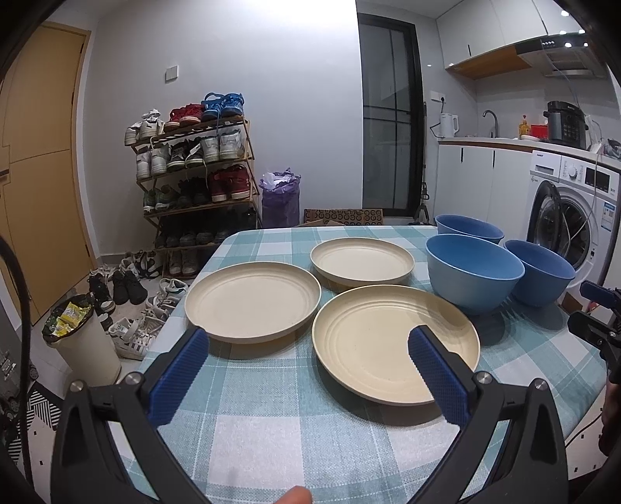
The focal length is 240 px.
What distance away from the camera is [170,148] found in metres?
1.050

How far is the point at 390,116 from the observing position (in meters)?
1.786

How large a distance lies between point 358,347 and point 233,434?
0.537 feet

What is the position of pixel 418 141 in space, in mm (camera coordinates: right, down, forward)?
(1020, -1075, 1850)

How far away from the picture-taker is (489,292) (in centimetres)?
22.9

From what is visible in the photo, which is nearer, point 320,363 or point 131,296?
point 320,363

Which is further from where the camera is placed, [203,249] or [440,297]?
[203,249]

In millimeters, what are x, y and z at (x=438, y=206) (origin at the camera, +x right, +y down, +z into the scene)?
(1259, -497, 2028)

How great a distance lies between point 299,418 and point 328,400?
0.110 feet

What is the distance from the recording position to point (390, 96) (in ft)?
5.574

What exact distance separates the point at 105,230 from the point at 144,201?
82.7 centimetres

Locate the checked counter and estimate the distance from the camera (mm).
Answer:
(271, 419), 178 mm

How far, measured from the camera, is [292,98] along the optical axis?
1.160 meters

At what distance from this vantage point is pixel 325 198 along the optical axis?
1.424 meters

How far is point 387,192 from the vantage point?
82.41 inches

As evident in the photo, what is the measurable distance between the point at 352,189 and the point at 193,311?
128.5 centimetres

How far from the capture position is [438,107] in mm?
1692

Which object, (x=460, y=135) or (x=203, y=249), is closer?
(x=203, y=249)
